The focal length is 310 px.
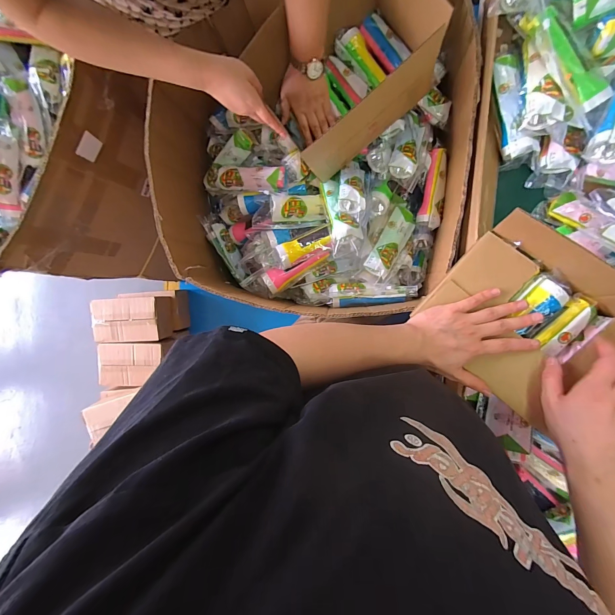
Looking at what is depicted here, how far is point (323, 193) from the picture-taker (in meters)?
0.69

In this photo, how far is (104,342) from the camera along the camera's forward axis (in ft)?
4.03

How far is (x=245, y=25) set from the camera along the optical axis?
666 mm

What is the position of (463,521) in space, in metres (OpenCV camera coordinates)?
(0.090, 0.124, 0.181)

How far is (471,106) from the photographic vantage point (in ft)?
1.82

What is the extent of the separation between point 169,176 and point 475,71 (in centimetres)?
61.5

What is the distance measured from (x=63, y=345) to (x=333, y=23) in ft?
5.46

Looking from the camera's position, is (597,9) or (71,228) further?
(71,228)

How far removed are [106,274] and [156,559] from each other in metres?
1.04

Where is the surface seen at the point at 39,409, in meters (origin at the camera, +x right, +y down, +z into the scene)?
(-1.316, 0.498, 1.537)

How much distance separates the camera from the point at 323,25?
0.51 m

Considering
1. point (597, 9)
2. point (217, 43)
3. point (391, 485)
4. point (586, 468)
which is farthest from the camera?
point (217, 43)

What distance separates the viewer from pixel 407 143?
2.154 ft

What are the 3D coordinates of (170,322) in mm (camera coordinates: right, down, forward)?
(-563, 61, 1285)

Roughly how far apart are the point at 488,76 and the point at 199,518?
2.365 feet

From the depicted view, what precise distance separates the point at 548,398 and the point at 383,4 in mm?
684

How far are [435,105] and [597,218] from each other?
0.40 metres

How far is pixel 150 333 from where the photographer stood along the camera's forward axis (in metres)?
1.19

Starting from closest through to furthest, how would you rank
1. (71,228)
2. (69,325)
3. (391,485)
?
1. (391,485)
2. (71,228)
3. (69,325)

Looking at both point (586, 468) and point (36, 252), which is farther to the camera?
point (36, 252)

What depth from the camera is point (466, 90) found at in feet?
1.94

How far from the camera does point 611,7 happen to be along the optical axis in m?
0.43
